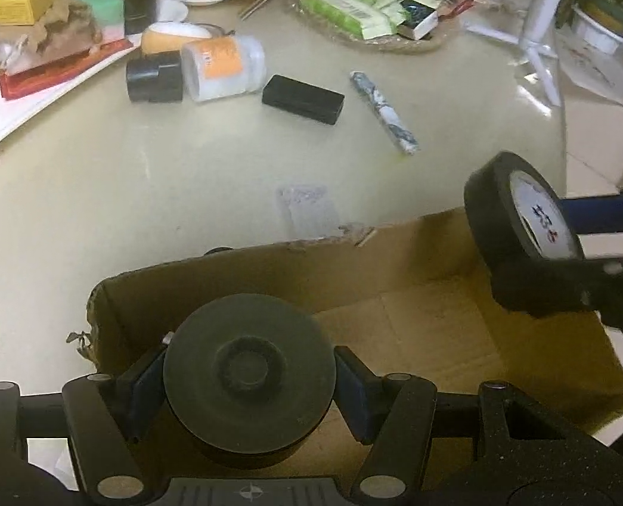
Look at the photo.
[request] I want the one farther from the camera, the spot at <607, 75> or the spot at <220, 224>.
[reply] spot at <607, 75>
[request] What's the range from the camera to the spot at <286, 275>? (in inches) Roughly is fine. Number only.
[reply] 8
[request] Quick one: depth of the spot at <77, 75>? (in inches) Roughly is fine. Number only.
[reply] 14
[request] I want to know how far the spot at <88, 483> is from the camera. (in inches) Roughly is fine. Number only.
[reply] 2
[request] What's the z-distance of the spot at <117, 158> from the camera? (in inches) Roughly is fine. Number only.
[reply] 12
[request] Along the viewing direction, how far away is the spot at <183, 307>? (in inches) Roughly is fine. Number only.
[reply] 8
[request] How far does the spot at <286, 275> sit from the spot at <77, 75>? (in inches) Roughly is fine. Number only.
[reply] 12
